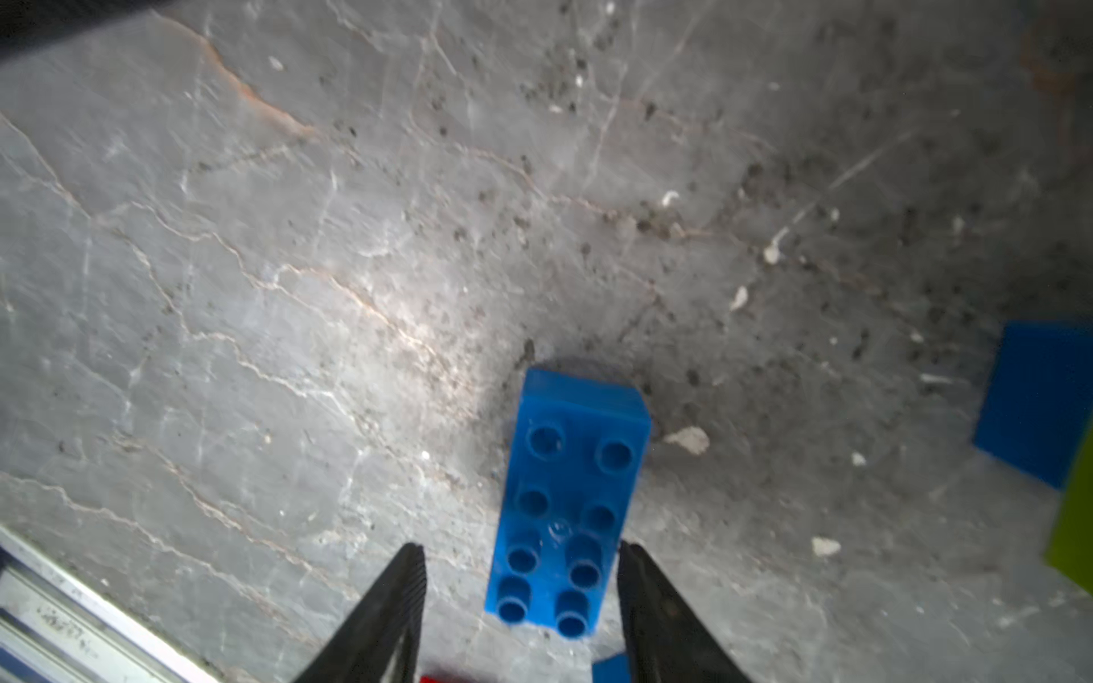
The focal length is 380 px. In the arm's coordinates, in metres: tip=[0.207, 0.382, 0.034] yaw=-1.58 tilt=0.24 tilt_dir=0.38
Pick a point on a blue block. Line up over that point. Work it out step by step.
Blue block: pixel (582, 420)
Spot straight below the gripper: (530, 554)
Error right in the picture ~ 0.012 m
Error up in the picture ~ 0.034 m
Picture right, in the arm's axes = (cos(yaw), sin(yaw)) = (cos(-1.58), sin(-1.58)) = (-0.009, -1.000)
Picture up, in the arm's axes = (-sin(yaw), cos(yaw)) = (1.000, -0.009)
Move = error right * picture right + error up * picture up = 0.012 * (-0.009, -1.000) + 0.034 * (1.000, -0.009) = (0.034, -0.012) m
Target = tip + move = (0.207, 0.382) + (0.034, -0.012) = (0.241, 0.370) m
Distance to move = sqrt(0.034**2 + (-0.012)**2) = 0.036 m
Lined up before moving (within 0.02 m)? 0.036 >= 0.02, so no
